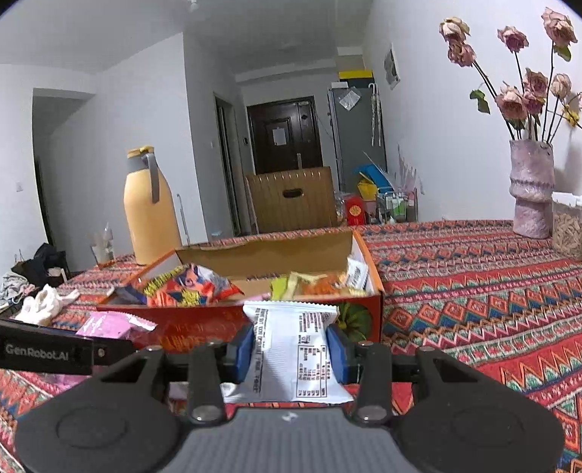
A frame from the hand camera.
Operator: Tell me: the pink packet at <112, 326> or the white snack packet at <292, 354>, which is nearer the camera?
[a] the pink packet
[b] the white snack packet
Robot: b
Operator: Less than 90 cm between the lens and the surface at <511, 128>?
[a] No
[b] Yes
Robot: b
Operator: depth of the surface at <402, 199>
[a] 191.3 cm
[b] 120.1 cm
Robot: a
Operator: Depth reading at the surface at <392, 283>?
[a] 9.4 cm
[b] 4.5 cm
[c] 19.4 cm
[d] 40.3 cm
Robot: d
